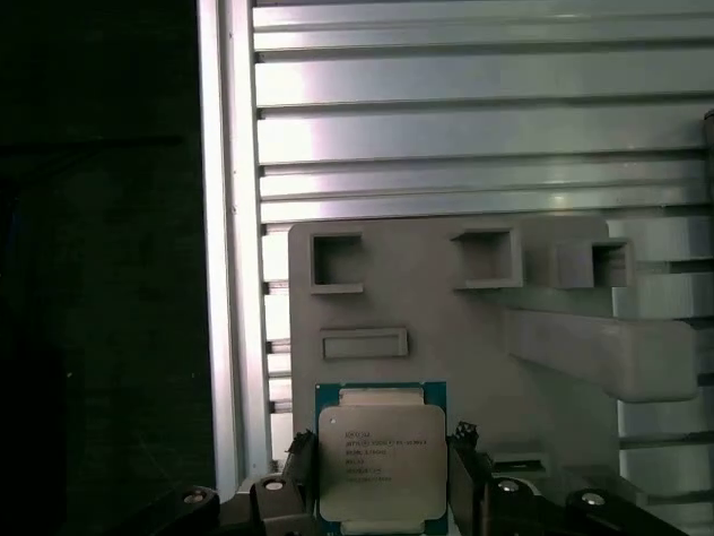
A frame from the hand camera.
If I'm looking through this camera, how far away is the fixture at <446, 303>?
[A] 16.9 cm [B] 53.2 cm [C] 29.9 cm [D] 94.4 cm
C
How far off is the cpu at <381, 467> from whoever took this picture?
[A] 14.8 cm [B] 39.3 cm [C] 24.1 cm [D] 64.0 cm
A
So how far away from us is pixel <450, 205> in this picture?
[A] 30.9 cm [B] 15.8 cm
A
Pixel <83, 423> vs pixel <349, 345>: how much deeper into the scene is the first?
[A] 160.8 cm [B] 41.5 cm [C] 81.6 cm [D] 21.0 cm
C
How far back from the lens is pixel <479, 386>?
[A] 13.6 cm [B] 6.2 cm [C] 29.7 cm [D] 2.8 cm
C
Between pixel <362, 206> and pixel <324, 426>, which is at greater depth?
[A] pixel <324, 426> [B] pixel <362, 206>
B
